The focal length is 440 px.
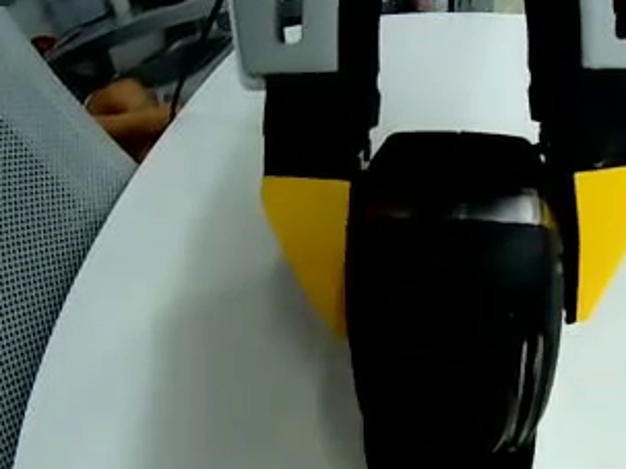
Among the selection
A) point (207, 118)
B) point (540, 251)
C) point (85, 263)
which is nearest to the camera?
point (540, 251)

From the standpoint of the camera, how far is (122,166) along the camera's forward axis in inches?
11.72

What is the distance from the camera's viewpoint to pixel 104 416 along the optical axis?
0.16 metres

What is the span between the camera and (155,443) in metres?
0.15

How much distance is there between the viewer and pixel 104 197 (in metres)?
0.28

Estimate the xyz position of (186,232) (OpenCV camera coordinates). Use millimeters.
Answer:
(-67, -3, 226)

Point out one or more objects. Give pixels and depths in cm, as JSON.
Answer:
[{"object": "case", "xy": [453, 319], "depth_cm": 7.6}]

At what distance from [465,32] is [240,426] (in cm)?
36.5

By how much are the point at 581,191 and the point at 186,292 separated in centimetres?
16.6

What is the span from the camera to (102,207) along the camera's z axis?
27.9 centimetres

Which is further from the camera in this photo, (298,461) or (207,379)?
(207,379)

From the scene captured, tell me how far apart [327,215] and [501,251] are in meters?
0.04

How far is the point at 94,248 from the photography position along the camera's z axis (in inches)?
9.48

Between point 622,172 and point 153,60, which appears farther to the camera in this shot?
point 153,60

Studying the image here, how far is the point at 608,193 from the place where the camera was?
0.08m

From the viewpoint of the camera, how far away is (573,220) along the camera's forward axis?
0.09 m

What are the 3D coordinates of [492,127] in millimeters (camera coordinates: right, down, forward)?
(101, -66, 236)

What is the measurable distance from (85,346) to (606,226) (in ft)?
0.71
